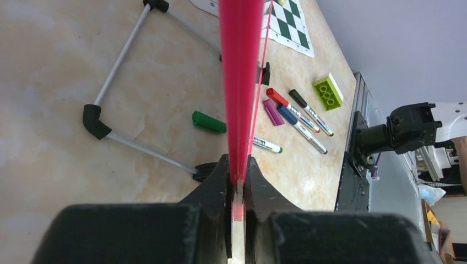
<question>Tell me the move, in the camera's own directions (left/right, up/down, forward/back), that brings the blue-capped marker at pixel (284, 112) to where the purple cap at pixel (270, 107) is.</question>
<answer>2.4 cm left, 0.5 cm up and 2.1 cm back</answer>
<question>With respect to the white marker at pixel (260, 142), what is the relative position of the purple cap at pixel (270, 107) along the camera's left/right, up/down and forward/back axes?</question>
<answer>1.7 cm right, 4.7 cm up and 3.7 cm forward</answer>
